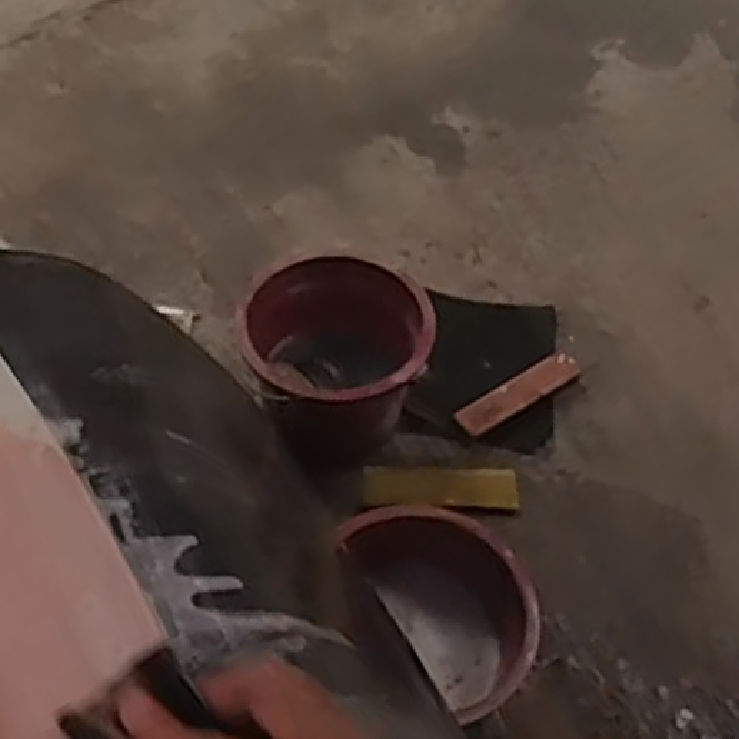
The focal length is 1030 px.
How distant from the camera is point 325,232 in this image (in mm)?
1924

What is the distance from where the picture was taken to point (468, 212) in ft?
6.63

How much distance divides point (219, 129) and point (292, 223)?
0.42 meters

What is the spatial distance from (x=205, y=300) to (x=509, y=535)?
695 millimetres

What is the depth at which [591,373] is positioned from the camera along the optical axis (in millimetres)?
1761

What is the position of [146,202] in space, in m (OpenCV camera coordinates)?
(-0.445, -0.333, 2.048)

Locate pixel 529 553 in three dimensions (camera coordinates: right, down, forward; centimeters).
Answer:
(23.4, 27.1, 150.7)

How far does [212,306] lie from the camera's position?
1.81 metres

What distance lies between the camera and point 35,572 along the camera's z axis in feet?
1.37

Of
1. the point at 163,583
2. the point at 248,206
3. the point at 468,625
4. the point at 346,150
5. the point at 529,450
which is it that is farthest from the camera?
the point at 346,150

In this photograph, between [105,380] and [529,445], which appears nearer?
[105,380]

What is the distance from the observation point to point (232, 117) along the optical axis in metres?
2.23

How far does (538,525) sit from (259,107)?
46.63 inches

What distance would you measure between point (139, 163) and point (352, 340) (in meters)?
0.81

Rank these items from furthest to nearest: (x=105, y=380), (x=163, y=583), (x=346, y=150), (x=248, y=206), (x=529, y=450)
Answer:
(x=346, y=150) → (x=248, y=206) → (x=529, y=450) → (x=105, y=380) → (x=163, y=583)

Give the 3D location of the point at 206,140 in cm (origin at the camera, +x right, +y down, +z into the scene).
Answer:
(-34.6, -48.3, 219.1)

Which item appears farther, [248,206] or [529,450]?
[248,206]

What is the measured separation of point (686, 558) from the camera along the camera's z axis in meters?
1.50

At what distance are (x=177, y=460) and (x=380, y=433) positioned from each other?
100.3 cm

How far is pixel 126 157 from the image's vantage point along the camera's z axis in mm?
2160

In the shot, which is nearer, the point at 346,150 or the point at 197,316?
the point at 197,316

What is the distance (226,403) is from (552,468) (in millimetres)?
967

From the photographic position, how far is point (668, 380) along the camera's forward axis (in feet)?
5.71
